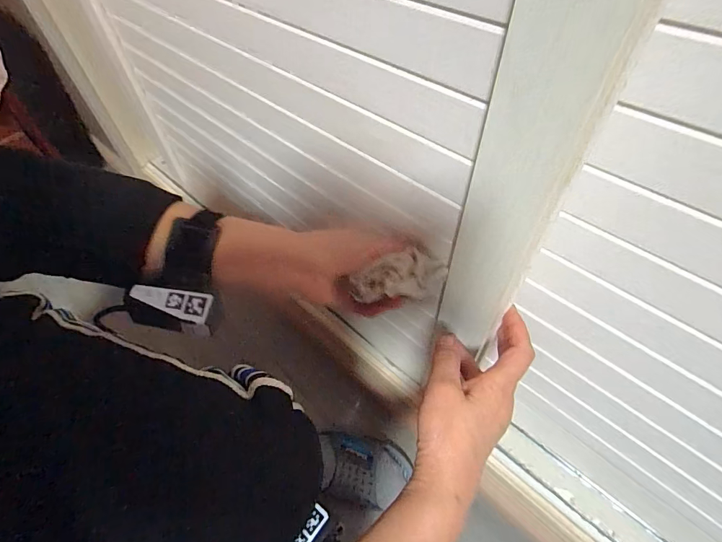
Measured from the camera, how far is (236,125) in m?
0.493

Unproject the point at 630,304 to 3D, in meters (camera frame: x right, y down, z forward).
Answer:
(0.197, 0.025, 0.307)

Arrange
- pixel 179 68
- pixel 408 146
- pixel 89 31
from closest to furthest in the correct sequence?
1. pixel 408 146
2. pixel 179 68
3. pixel 89 31

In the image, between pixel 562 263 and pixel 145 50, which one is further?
pixel 145 50

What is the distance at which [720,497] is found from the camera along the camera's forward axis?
1.219ft

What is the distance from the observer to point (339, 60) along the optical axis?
30.2 cm

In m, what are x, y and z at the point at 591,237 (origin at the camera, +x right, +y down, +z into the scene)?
(0.160, -0.023, 0.290)

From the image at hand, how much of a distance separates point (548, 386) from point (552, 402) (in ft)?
0.093

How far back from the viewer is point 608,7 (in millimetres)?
163

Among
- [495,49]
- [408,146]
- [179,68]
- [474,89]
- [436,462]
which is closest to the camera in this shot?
[495,49]

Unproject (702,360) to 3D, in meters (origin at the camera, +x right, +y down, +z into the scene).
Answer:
(0.241, 0.063, 0.297)

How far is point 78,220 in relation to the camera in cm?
31.5

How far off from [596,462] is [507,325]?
254mm

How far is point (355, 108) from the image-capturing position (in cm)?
32.3

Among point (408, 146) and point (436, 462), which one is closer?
point (436, 462)

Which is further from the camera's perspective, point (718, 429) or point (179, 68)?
point (179, 68)

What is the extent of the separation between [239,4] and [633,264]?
1.206 feet

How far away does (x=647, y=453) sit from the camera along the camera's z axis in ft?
1.327

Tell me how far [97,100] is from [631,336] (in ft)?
3.210

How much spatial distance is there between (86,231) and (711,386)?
1.621 ft

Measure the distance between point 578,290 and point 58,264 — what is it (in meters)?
0.421

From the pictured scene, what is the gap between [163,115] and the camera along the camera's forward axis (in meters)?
0.663

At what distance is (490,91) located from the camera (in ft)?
0.765
